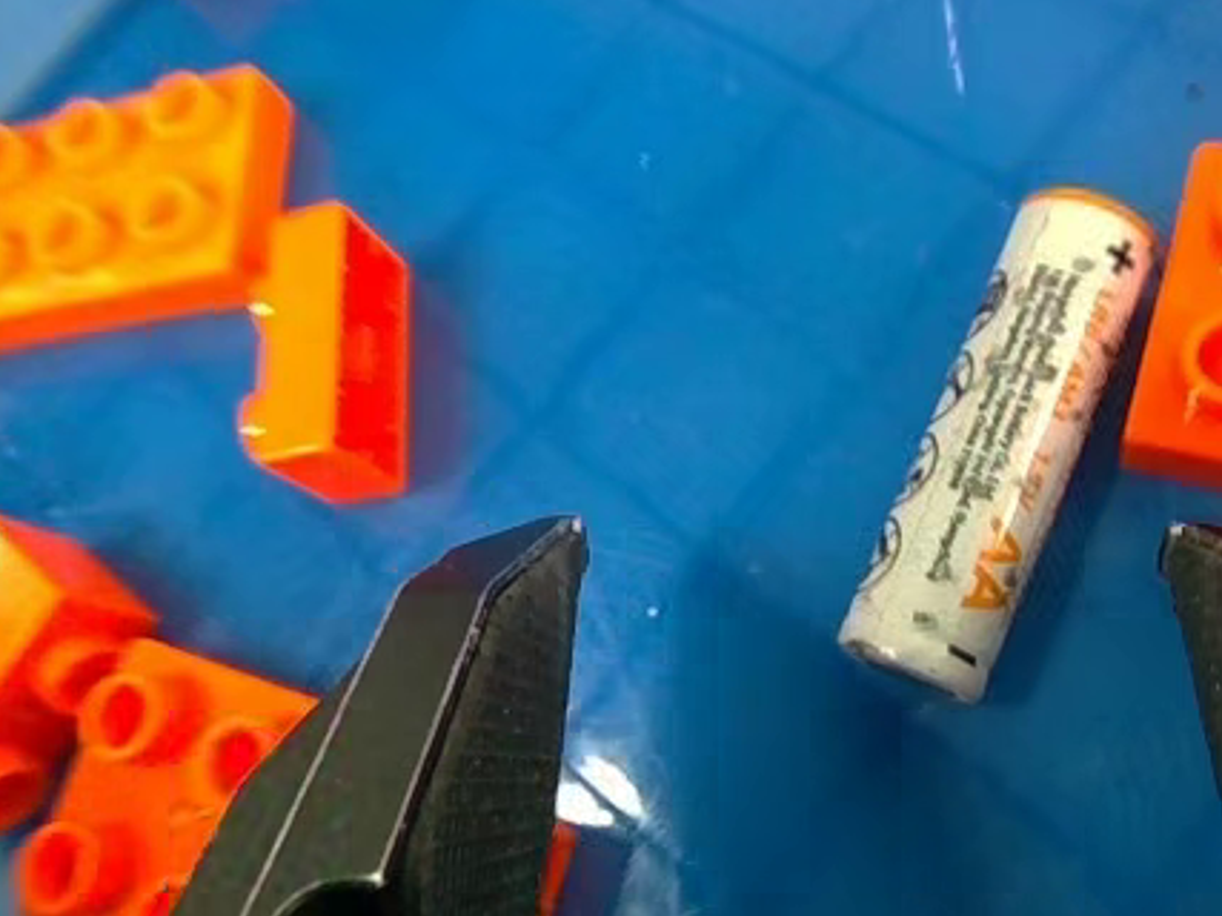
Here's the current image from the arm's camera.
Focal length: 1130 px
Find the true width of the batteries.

1.4cm

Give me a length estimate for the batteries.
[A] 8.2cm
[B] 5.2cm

[B]

